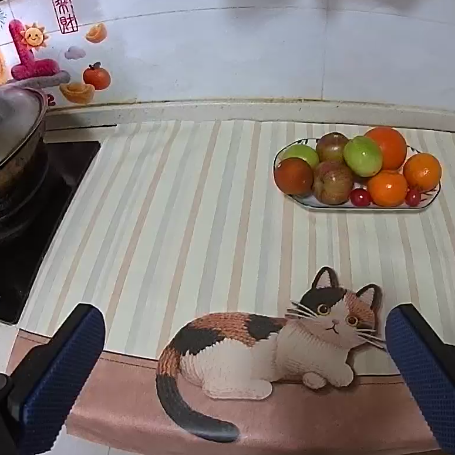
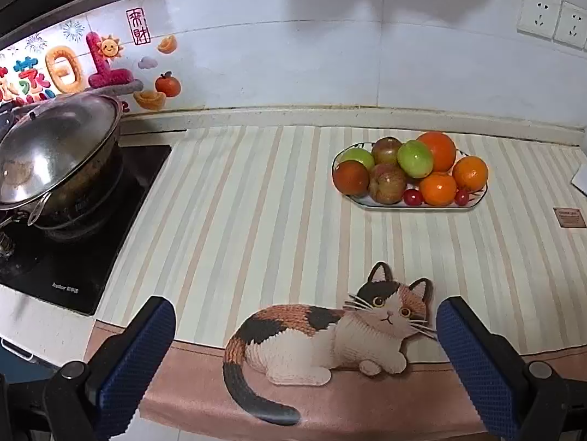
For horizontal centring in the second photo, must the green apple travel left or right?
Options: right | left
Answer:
left
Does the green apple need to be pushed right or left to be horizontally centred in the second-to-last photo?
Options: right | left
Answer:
left
